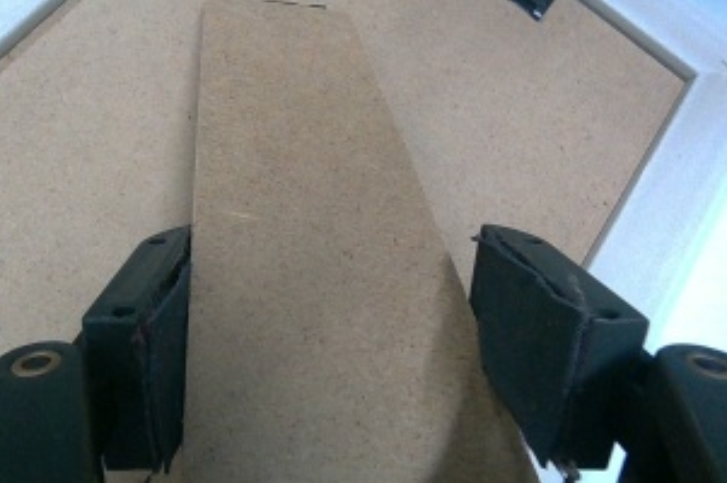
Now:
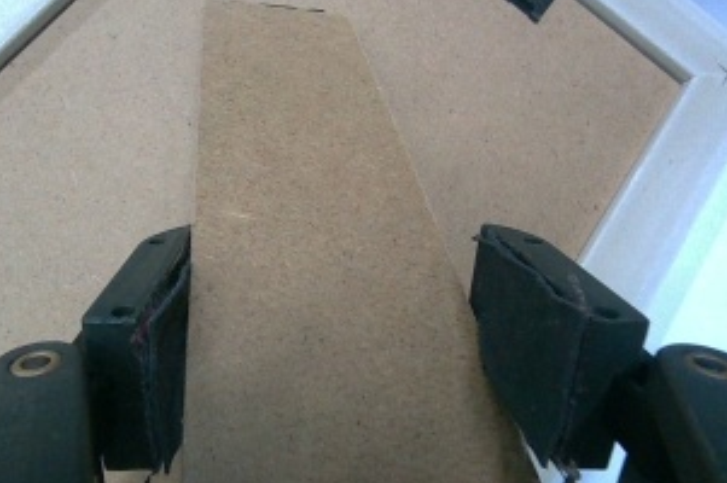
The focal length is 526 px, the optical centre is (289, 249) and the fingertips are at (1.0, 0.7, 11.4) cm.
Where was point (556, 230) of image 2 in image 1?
[566, 226]
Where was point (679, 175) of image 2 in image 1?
[689, 170]
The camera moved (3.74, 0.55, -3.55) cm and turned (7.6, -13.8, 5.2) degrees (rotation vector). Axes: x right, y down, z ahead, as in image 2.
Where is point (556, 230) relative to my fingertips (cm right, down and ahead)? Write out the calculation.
Same point in image 1: (566, 226)
Lens distortion: small
Without the rotation = (566, 226) rotated by (-7.6, 13.8, -5.2) degrees = (755, 262)
Disparity in x = 755 - 556 = 199 px
Pixels from centre = 755 - 289 = 466 px
Depth = (focal length · move right - pixels from centre · move ahead) / disparity = (526 · 3.74 - 466 · (-3.55)) / 199 = (1967.24 - (-1654.3)) / 199 = 3621.54 / 199 = 18.2 cm
Right of the camera = (x - centre x) · depth / focal length = (556 - 289) · 18.2 / 526 = 9.2 cm
Down from the camera = (y - centre y) · depth / focal length = (230 - 249) · 18.2 / 526 = -0.7 cm
Offset = (right, down, depth) - fingertips = (9.2, -0.7, 18.2) - (1.0, 0.7, 11.4) = (8.2, -1.4, 6.8) cm
Between the fingers? no
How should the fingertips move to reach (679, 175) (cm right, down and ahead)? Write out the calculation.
Same point in image 1: (689, 170)
Lens distortion: small
Without the rotation = (689, 170) rotated by (-7.6, 13.8, -5.2) degrees = (919, 178)
Disparity in x = 919 - 679 = 240 px
Pixels from centre = 919 - 289 = 630 px
Depth = (focal length · move right - pixels from centre · move ahead) / disparity = (526 · 3.74 - 630 · (-3.55)) / 240 = (1967.24 - (-2236.5)) / 240 = 4203.74 / 240 = 17.5 cm
Right of the camera = (x - centre x) · depth / focal length = (679 - 289) · 17.5 / 526 = 13.0 cm
Down from the camera = (y - centre y) · depth / focal length = (175 - 249) · 17.5 / 526 = -2.5 cm
Offset = (right, down, depth) - fingertips = (13.0, -2.5, 17.5) - (1.0, 0.7, 11.4) = (12.0, -3.2, 6.1) cm
Between the fingers? no
